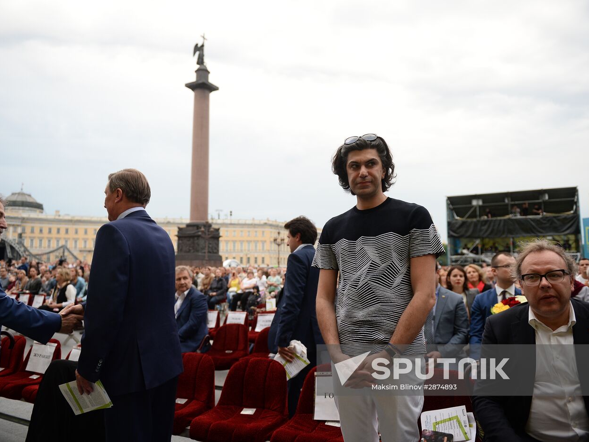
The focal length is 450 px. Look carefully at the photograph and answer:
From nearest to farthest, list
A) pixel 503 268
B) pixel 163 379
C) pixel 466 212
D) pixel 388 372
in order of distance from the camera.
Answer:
pixel 388 372 < pixel 163 379 < pixel 503 268 < pixel 466 212

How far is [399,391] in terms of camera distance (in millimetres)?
2017

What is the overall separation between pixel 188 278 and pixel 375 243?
392 cm

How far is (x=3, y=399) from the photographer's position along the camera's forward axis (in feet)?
17.0

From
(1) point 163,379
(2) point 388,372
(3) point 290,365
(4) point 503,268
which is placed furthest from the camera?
(4) point 503,268

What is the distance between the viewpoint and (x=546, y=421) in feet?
6.52

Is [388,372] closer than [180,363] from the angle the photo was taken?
Yes

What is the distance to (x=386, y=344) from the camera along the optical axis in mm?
2017

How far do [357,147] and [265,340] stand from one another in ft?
15.6

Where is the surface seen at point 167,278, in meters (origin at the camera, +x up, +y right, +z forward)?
(-0.32, -0.71, 2.52)

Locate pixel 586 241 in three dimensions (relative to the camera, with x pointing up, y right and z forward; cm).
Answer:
(-74, 1072, 1649)

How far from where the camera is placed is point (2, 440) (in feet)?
13.0

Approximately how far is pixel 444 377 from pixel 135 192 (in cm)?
246

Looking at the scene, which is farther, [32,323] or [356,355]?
[32,323]

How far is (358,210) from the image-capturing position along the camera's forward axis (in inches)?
89.4

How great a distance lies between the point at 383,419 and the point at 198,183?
85.9 ft

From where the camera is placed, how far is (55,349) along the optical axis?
494 cm

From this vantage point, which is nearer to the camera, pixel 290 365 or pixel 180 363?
pixel 180 363

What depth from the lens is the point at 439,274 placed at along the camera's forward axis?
22.2 feet

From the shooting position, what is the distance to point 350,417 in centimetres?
214

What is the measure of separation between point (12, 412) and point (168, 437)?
3.16 metres

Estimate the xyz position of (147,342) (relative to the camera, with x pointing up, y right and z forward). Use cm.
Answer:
(-63, -77, 233)

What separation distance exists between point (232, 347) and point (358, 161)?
5328 millimetres
